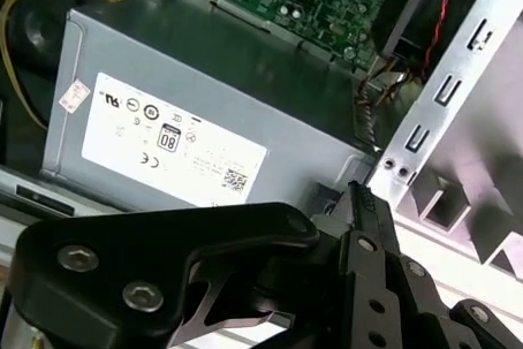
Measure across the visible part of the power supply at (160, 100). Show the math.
True span ~ 16.0 cm
Edges: (56, 105), (352, 92)
Apparent span = sqrt((352 - 56)**2 + (105 - 92)**2) = 296 px
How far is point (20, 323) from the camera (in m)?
0.076
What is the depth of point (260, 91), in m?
0.204
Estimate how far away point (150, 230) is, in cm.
9.1
